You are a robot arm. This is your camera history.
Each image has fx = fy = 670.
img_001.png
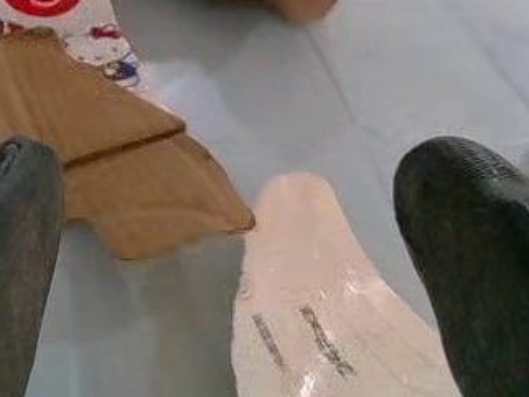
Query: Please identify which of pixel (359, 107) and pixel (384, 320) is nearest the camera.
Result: pixel (384, 320)
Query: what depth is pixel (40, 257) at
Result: ~86 millimeters
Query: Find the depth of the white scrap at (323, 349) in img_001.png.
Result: ~191 millimeters
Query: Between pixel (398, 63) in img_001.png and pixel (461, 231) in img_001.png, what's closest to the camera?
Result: pixel (461, 231) in img_001.png
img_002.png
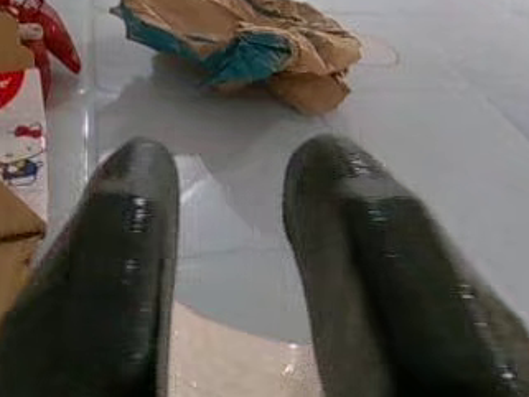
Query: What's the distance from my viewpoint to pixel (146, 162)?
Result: ~94 millimeters
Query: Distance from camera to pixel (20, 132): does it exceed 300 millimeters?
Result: nope
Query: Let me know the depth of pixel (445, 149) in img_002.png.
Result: ~331 millimeters
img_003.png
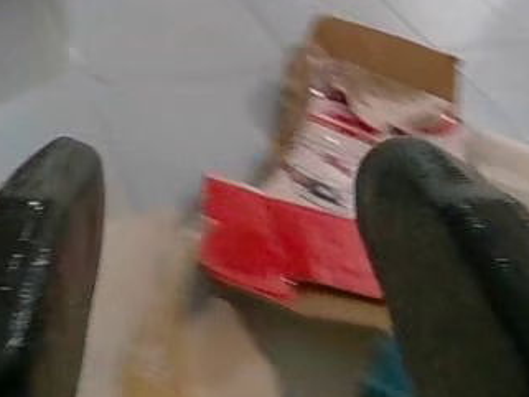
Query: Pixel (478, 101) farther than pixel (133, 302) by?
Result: ~180 millimeters
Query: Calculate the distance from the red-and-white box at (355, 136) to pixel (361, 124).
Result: ~9 millimeters
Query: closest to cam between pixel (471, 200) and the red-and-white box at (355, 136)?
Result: pixel (471, 200)
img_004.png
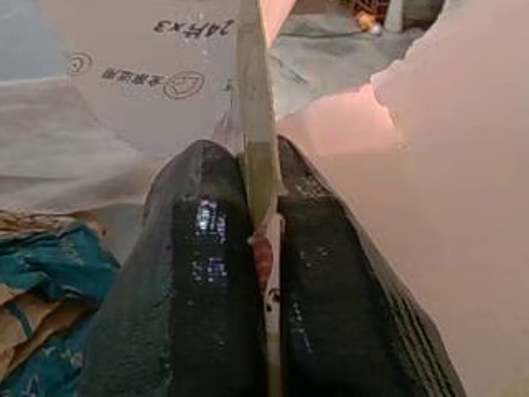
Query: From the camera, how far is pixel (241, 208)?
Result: ~75 millimeters
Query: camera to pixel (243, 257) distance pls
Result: ~68 millimeters
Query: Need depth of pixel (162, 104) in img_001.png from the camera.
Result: ~250 millimeters
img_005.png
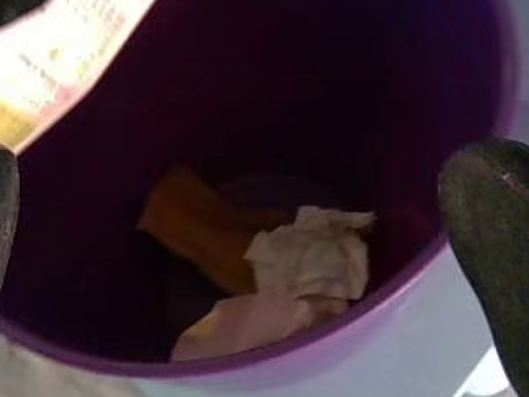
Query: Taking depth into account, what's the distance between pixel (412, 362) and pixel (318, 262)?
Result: ~101 millimeters
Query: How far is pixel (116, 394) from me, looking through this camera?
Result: ~820 millimeters
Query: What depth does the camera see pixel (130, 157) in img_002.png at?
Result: ~96 millimeters
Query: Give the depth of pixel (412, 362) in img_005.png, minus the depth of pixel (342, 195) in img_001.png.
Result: 287 millimeters
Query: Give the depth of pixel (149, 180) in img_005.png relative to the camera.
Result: ~530 millimeters
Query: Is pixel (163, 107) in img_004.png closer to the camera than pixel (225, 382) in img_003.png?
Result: yep
